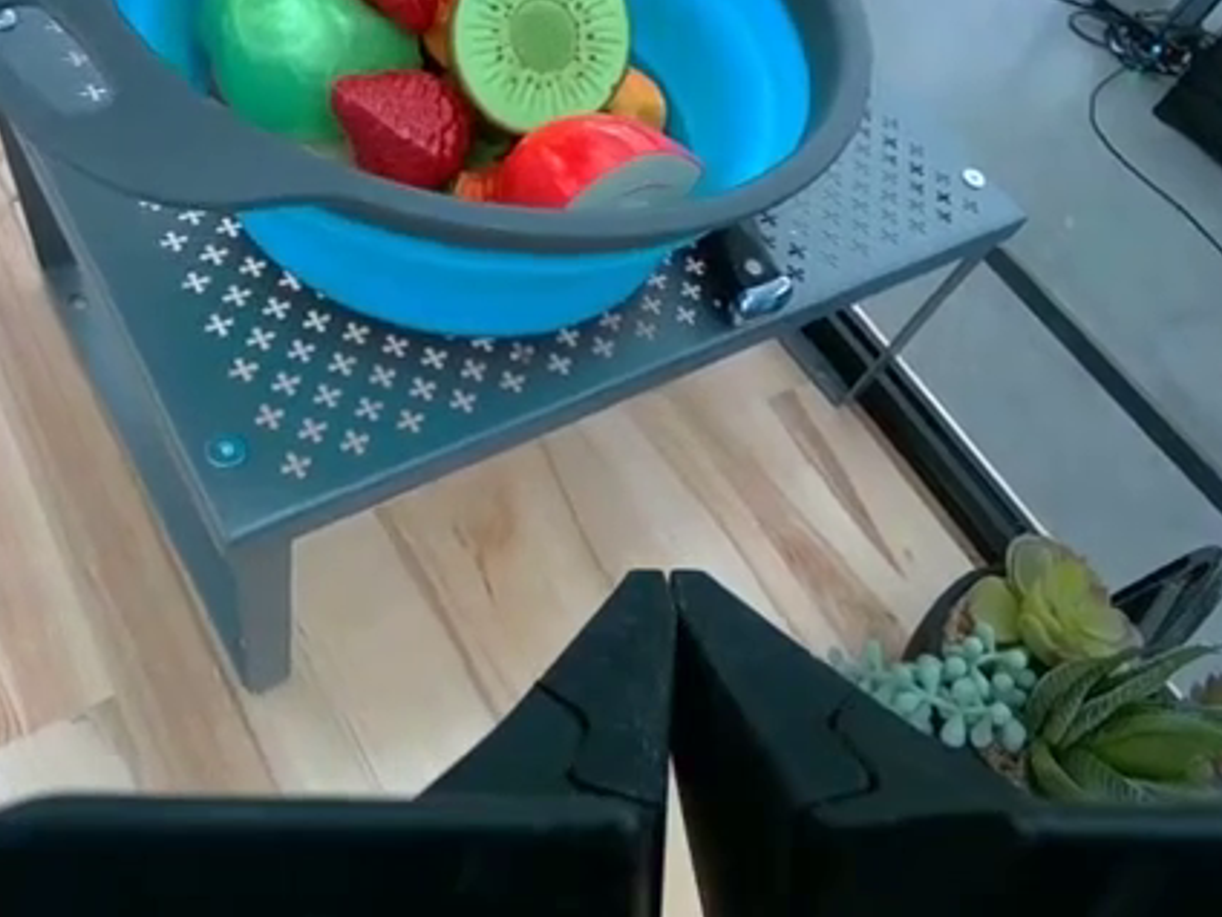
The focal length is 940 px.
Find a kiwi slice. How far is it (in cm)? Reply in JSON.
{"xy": [537, 15], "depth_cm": 24.1}
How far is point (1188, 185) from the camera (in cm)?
237.6
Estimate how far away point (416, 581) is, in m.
0.37
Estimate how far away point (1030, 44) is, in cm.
256.7
